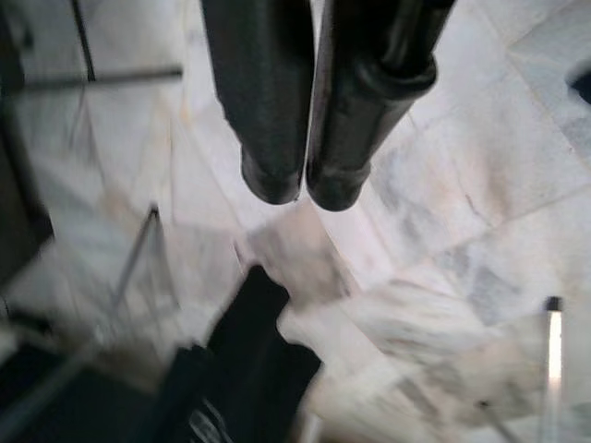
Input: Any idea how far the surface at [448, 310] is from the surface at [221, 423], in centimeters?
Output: About 59.7 centimeters.
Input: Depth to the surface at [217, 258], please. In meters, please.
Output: That's 1.070 meters.
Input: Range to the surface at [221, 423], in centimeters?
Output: Depth: 70.0 centimeters.
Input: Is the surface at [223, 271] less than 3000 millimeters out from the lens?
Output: yes
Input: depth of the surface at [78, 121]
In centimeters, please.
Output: Estimated at 94.8 centimeters.
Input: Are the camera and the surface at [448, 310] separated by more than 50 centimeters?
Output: yes
